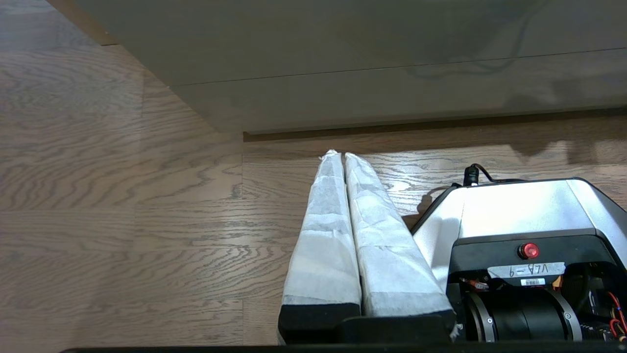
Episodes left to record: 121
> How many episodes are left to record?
There are 121 episodes left to record.
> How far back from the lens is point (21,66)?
approx. 100.6 cm
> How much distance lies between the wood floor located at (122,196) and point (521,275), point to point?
approx. 97.4 cm
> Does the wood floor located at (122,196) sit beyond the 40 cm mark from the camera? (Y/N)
Y
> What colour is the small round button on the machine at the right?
Red
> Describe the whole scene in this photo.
Two pale, wrapped gripper fingers with dark bases point up from the bottom edge over a wood-grain floor. A smooth grey panel fills much of the top, and a silver and black machine with a button, a label and some wires sits at the lower right.
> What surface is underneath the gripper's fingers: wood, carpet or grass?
Wood
